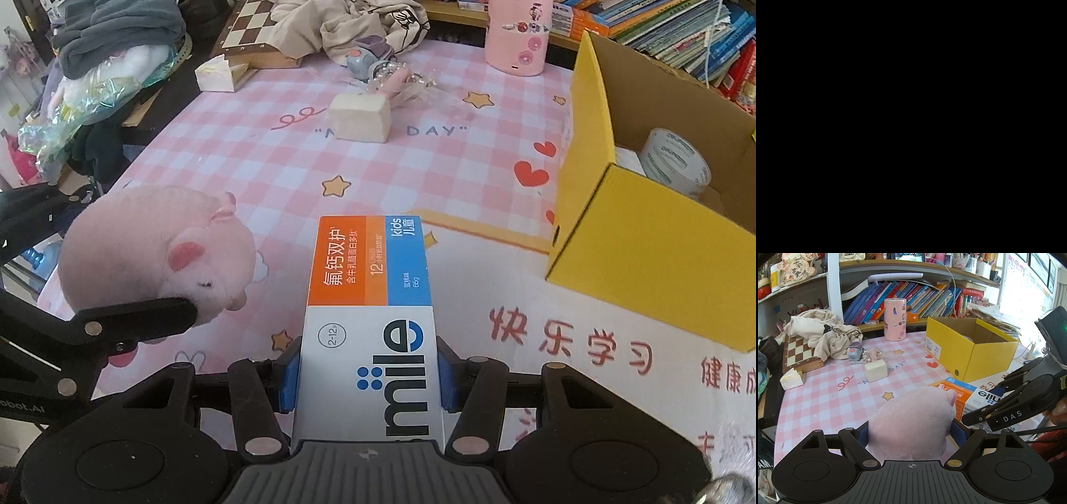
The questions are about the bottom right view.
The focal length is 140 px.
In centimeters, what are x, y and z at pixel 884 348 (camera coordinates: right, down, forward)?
(-10.3, -13.3, 48.8)

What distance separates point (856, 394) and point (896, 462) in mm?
288

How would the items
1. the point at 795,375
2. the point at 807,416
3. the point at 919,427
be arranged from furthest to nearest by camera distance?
the point at 795,375 > the point at 807,416 > the point at 919,427

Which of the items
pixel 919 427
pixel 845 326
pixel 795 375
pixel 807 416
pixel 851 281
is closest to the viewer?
pixel 919 427

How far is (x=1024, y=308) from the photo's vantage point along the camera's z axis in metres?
1.315

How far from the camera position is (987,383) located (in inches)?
14.79

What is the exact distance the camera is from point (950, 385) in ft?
0.751

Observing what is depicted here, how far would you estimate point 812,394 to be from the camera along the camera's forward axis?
1.005 feet

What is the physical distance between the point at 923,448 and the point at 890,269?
0.707 metres

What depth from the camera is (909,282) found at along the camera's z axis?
0.542 meters

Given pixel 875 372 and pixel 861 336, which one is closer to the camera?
pixel 875 372

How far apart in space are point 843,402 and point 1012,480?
12.88 inches

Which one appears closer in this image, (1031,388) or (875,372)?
(1031,388)

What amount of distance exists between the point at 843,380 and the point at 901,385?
15.7 centimetres

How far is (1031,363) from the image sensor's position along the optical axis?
170 mm

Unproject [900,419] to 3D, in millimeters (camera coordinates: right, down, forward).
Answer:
(-10, 25, 110)

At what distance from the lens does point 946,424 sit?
0.119 metres

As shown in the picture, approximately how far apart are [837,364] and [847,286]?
493 mm

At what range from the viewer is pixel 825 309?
1.326ft

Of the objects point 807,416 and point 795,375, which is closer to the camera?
point 807,416

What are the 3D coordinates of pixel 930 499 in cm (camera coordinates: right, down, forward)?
(0.6, 4.0, 3.9)

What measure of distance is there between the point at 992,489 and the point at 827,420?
1.003ft

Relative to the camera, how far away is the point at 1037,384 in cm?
11.1
